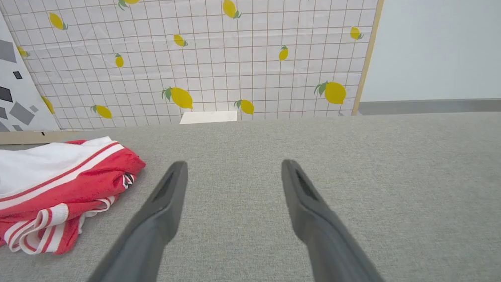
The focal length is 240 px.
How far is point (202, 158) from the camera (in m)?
0.35
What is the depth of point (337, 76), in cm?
87.4
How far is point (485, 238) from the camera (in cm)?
21.6
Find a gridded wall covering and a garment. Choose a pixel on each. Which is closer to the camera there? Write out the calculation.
Gridded wall covering: at (146, 51), depth ≈ 85.2 cm
Garment: at (60, 181), depth ≈ 25.4 cm
Compare the depths: 25.4 < 85.2
Answer: garment
